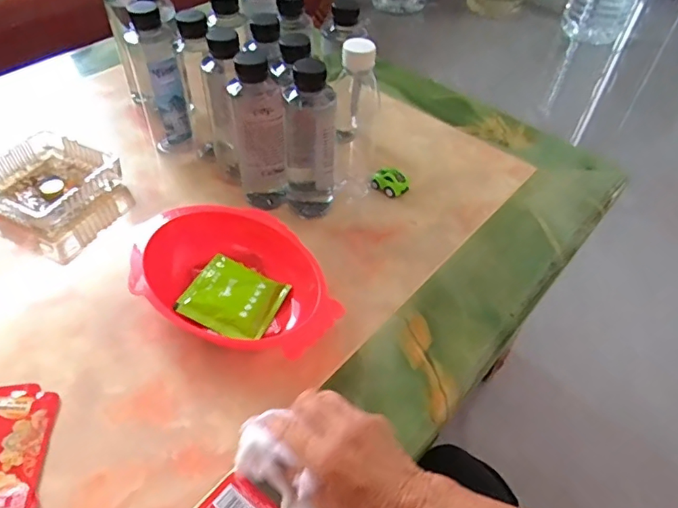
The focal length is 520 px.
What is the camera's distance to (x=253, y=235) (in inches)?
20.60

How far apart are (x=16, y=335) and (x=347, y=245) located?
0.33 metres

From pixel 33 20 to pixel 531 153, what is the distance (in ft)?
3.35

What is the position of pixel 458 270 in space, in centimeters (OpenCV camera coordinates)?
(12.7, 1.7, 55.5)

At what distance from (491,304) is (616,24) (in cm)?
169.6

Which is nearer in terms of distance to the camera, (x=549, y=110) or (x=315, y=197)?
(x=315, y=197)

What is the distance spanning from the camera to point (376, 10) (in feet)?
6.77

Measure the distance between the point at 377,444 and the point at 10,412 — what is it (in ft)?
0.97

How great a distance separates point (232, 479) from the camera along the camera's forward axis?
1.300ft

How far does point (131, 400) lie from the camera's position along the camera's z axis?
44.6 centimetres

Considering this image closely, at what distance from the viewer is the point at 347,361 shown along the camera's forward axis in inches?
19.02

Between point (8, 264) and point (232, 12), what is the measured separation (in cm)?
37.1

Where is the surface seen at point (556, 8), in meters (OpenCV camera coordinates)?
(0.773, -0.876, 1.858)

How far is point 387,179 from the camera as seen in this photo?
625 mm

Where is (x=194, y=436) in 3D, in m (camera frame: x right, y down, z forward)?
(-0.119, 0.149, 0.427)

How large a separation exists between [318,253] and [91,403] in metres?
0.26

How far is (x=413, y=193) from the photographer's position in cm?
64.6

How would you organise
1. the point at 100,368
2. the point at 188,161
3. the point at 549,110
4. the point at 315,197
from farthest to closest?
the point at 549,110, the point at 188,161, the point at 315,197, the point at 100,368

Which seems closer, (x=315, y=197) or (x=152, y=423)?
(x=152, y=423)

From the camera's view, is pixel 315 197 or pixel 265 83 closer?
pixel 265 83

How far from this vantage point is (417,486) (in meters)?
0.36

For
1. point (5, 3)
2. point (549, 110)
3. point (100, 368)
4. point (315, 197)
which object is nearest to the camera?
point (100, 368)

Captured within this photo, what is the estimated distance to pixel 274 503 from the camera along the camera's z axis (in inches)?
15.43
